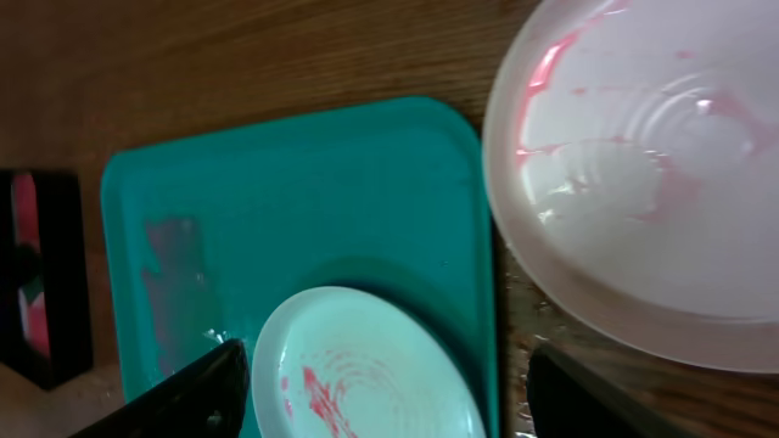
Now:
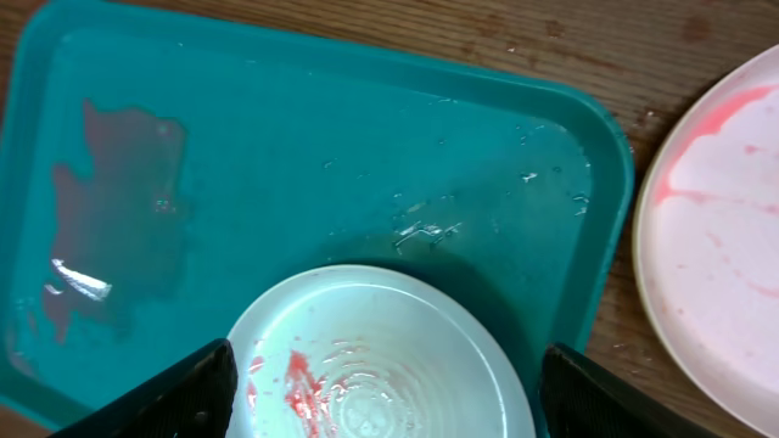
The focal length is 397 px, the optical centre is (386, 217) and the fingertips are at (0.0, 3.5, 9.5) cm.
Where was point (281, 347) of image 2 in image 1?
[295, 365]
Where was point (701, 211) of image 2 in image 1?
[558, 160]
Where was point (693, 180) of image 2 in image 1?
[542, 136]
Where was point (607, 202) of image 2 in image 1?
[479, 179]
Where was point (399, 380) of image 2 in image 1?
[377, 374]
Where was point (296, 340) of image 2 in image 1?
[302, 357]
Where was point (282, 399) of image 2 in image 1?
[308, 407]
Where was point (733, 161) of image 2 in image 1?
[568, 107]
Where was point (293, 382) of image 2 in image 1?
[311, 391]
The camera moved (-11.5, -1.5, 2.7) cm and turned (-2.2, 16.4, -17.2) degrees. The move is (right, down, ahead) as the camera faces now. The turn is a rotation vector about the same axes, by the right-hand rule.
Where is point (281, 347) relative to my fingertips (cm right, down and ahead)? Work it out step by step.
Match in image 1: (295, 365)
Lens distortion: small
Without the rotation = (295, 365) rotated by (2.2, -16.4, 17.2) degrees = (122, 311)
Disparity in x = 122 - 281 = -159 px
Pixels from centre = 122 - 386 = -264 px
Depth = (focal length * move right - pixels from centre * move ahead) / disparity = (397 * (-11.5) - (-264) * 2.7) / (-159) = (-4565.5 - (-712.8)) / (-159) = -3852.7 / (-159) = 24.2 cm
Right of the camera = (x - centre x) * depth / focal length = (281 - 386) * 24.2 / 397 = -6.4 cm
Down from the camera = (y - centre y) * depth / focal length = (347 - 217) * 24.2 / 397 = 7.9 cm
Offset = (right, down, depth) - fingertips = (-6.4, 7.9, 24.2) - (0.0, 3.5, 9.5) = (-6.4, 4.4, 14.7) cm
Between the fingers? no
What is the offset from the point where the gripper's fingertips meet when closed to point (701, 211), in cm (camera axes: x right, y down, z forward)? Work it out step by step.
Match in image 1: (558, 160)
Lens distortion: small
Without the rotation = (558, 160) rotated by (2.2, -16.4, 17.2) degrees = (447, 183)
Disparity in x = 447 - 701 = -254 px
Pixels from centre = 447 - 386 = 61 px
Depth = (focal length * move right - pixels from centre * move ahead) / disparity = (397 * (-11.5) - 61 * 2.7) / (-254) = (-4565.5 - 164.7) / (-254) = -4730.2 / (-254) = 18.6 cm
Right of the camera ~ 15.0 cm
Down from the camera ~ -0.3 cm
Offset = (right, down, depth) - fingertips = (15.0, -0.3, 18.6) - (0.0, 3.5, 9.5) = (15.0, -3.8, 9.1) cm
Between the fingers? no
